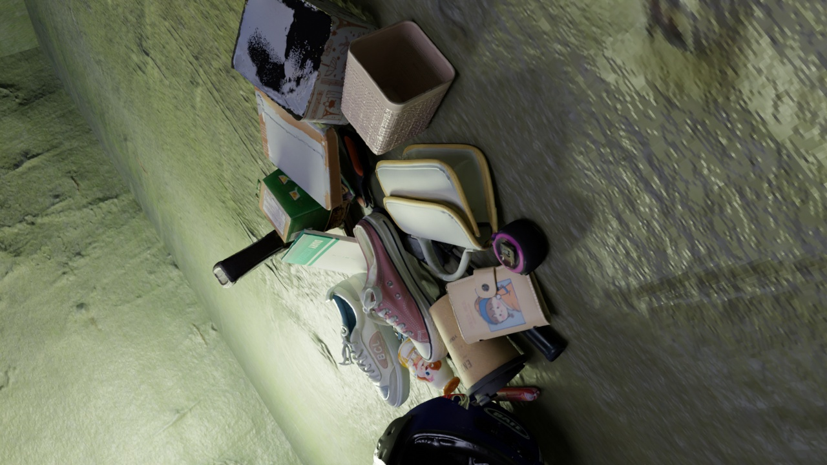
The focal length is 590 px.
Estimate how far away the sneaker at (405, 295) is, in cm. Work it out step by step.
Edge pixels: (353, 228), (446, 356)
True size across the view: about 22.4 cm
Size in pixels = sqrt((446 - 353)^2 + (356 - 228)^2) = 158 px
Depth = focal length * true size / size in pixels = 590 * 22.4 / 158 = 83.6 cm
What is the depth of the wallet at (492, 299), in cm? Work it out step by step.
Edge pixels: (453, 312), (539, 290)
True size across the view: about 10.6 cm
Size in pixels = sqrt((539 - 453)^2 + (312 - 290)^2) = 89 px
Depth = focal length * true size / size in pixels = 590 * 10.6 / 89 = 70.3 cm
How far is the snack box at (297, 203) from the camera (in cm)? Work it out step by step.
Edge pixels: (256, 195), (353, 195)
True size across the view: about 15.0 cm
Size in pixels = 353 - 256 = 97 px
Depth = focal length * true size / size in pixels = 590 * 15.0 / 97 = 91.2 cm
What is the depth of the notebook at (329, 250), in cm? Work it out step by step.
Edge pixels: (285, 251), (366, 267)
True size across the view: about 13.4 cm
Size in pixels = sqrt((366 - 285)^2 + (267 - 251)^2) = 83 px
Depth = focal length * true size / size in pixels = 590 * 13.4 / 83 = 95.3 cm
